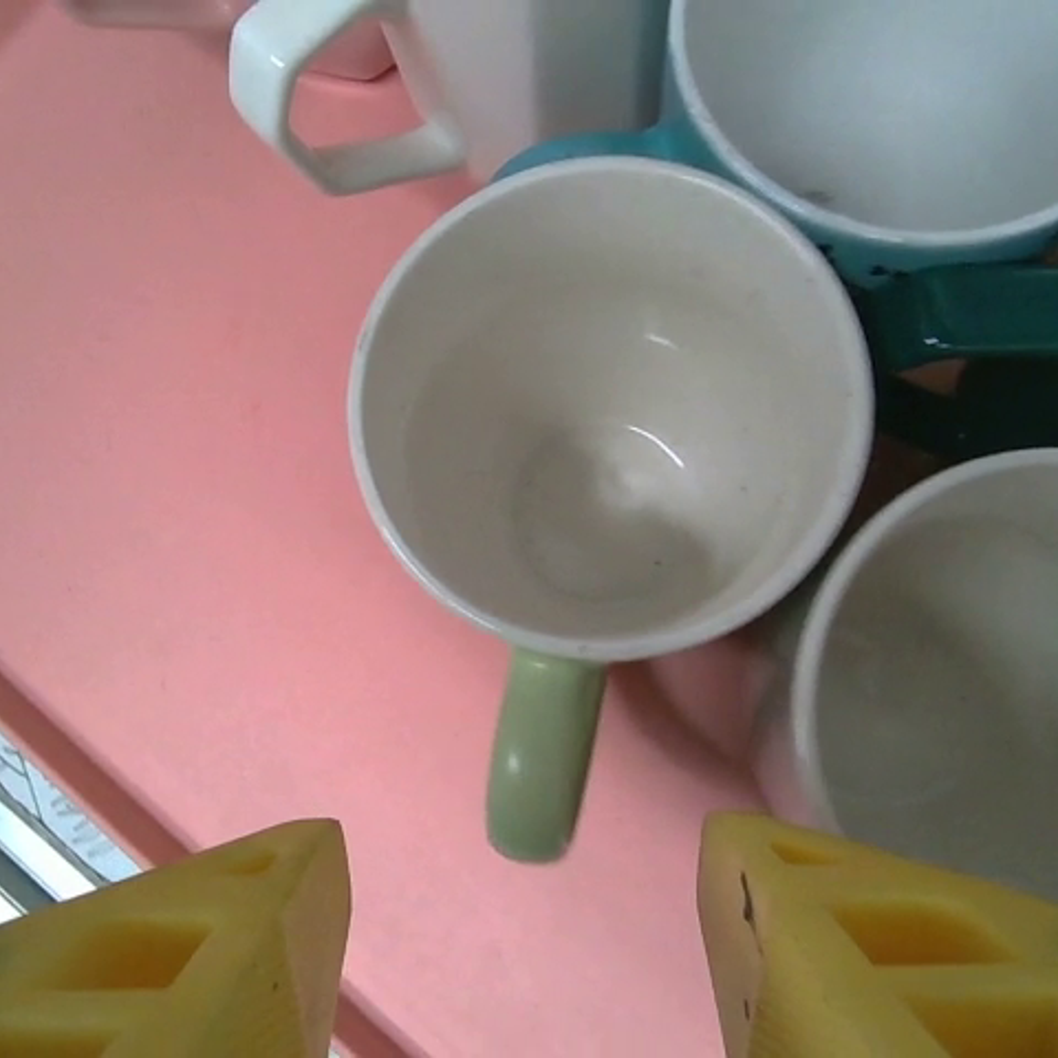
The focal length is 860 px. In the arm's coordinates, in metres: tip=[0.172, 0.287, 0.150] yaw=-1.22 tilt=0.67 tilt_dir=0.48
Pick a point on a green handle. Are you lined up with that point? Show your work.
Green handle: at (547, 757)
Where the gripper would land, going straight down: (551, 812)
Offset right in the picture ≈ 0.000 m
Offset up in the picture ≈ 0.009 m
Picture right, in the arm's axes = (cos(yaw), sin(yaw)) = (cos(-1.22), sin(-1.22)) = (0.344, -0.939)
Picture up, in the arm's axes = (-sin(yaw), cos(yaw)) = (0.939, 0.344)
Move = offset right × picture right + offset up × picture up = 0.000 × (0.344, -0.939) + 0.009 × (0.939, 0.344) = (0.008, 0.003) m
Target = tip + move = (0.172, 0.287) + (0.008, 0.003) = (0.180, 0.290) m
Length of the move = √(0.008² + 0.003²) = 0.009 m
Lined up (within 0.02 m)? 0.009 < 0.02, so yes
